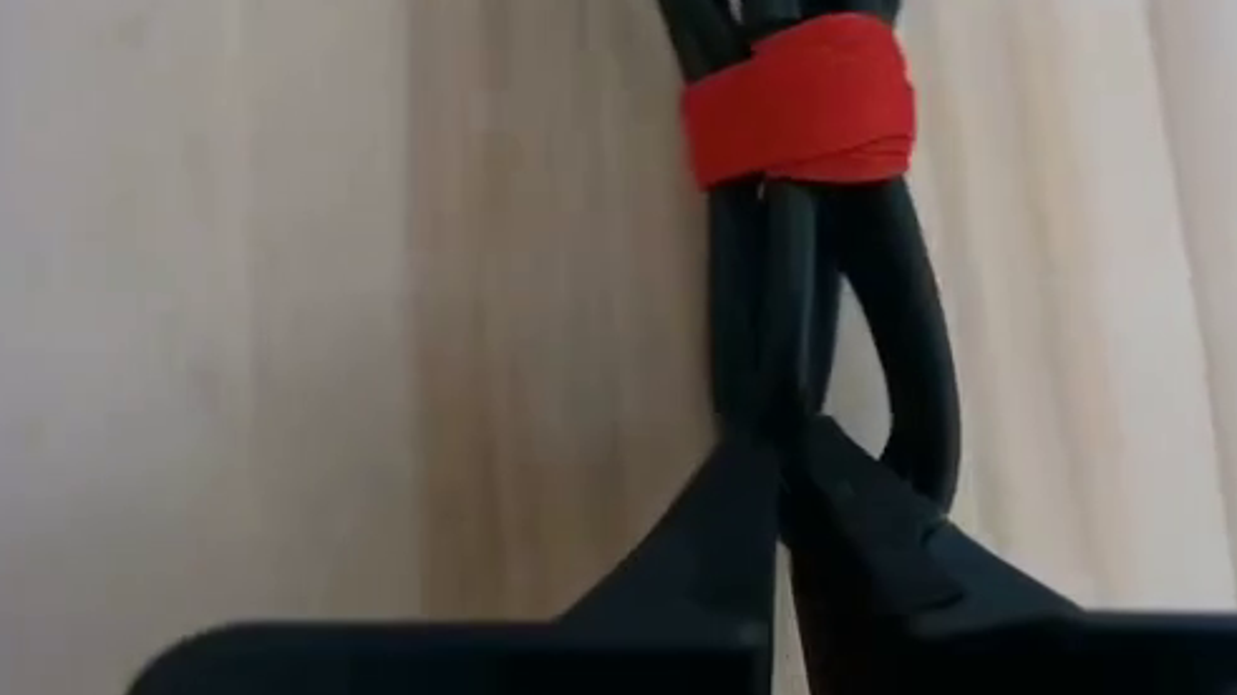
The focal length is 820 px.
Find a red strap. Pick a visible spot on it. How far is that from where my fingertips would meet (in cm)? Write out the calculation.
Where the fingertips would meet: at (782, 447), depth ≈ 10.9 cm
Red strap: at (802, 114), depth ≈ 9.7 cm
Ahead = object depth - fingertip depth = 9.7 - 10.9 = -1.2 cm
Right of the fingertips ≈ 0.1 cm
Down from the fingertips ≈ -4.1 cm
Total distance = sqrt(ahead^2 + right^2 + down^2) = sqrt((-1.2)^2 + 0.1^2 + (-4.1)^2) = 4.3 cm
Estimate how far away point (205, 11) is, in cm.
10.5
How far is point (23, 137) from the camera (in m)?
0.097
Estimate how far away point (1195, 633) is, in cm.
3.5
